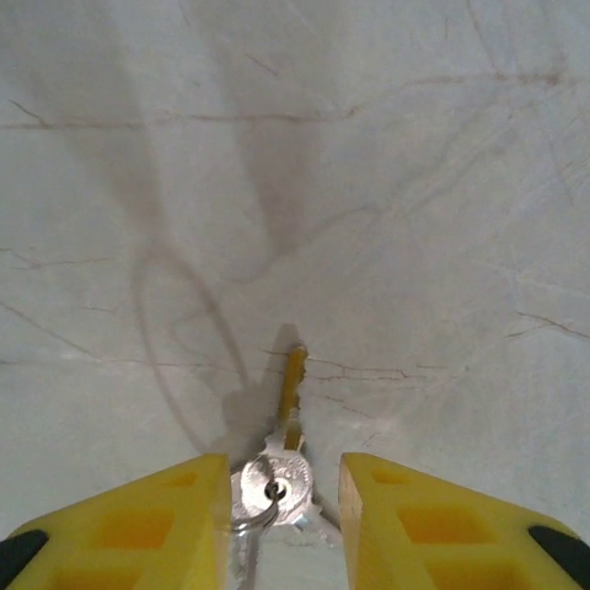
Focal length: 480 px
The approach-axis offset between the TCP and the key seen at (290, 395) is 0.7 in.
The horizontal and vertical correction to target the key seen at (290, 395) is 0.1 in right and 0.2 in up.
